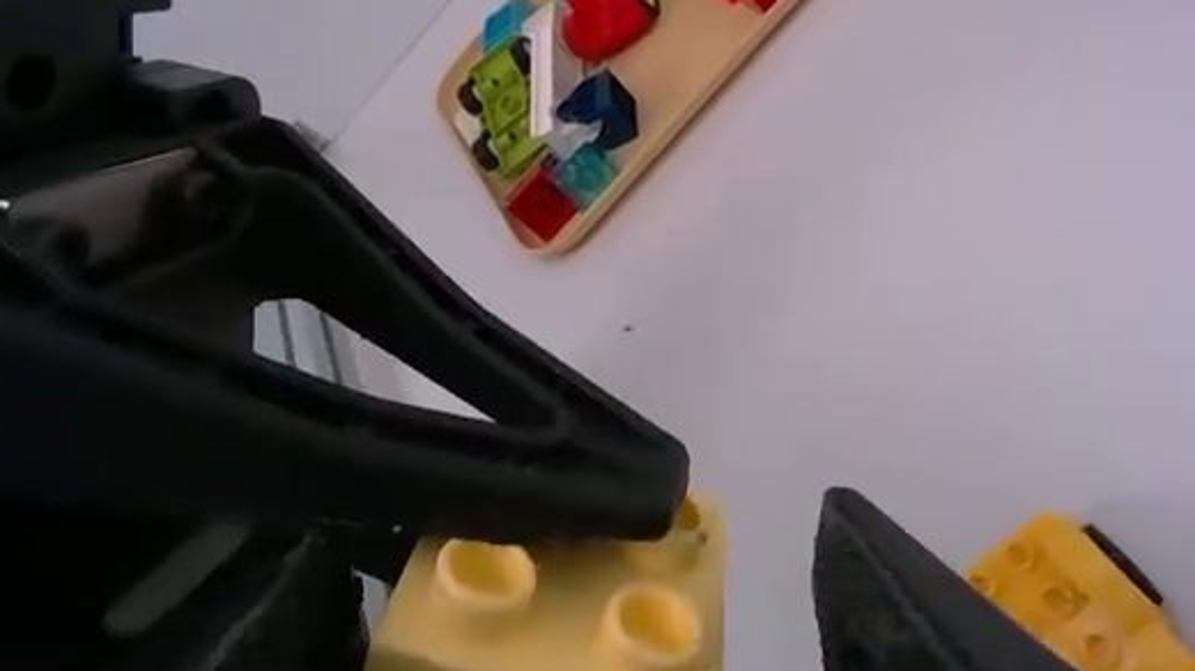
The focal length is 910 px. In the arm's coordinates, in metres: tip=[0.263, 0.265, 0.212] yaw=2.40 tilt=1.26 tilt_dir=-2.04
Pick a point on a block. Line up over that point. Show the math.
Block: pixel (552, 649)
Where the gripper would land: (584, 543)
Offset right in the image ≈ 0.002 m
Offset up in the image ≈ -0.012 m
Image right, in the arm's axes = (cos(yaw), sin(yaw)) = (cos(2.40), sin(2.40)) = (-0.737, 0.675)
Image up, in the arm's axes = (-sin(yaw), cos(yaw)) = (-0.675, -0.737)
Move = offset right × image right + offset up × image up = 0.002 × (-0.737, 0.675) + (-0.012) × (-0.675, -0.737) = (0.007, 0.010) m
New position = tip + move = (0.263, 0.265) + (0.007, 0.010) = (0.270, 0.275) m
Length of the move = √(0.007² + 0.010²) = 0.012 m
Lined up to begin with (within 0.02 m)? 0.012 < 0.02, so yes
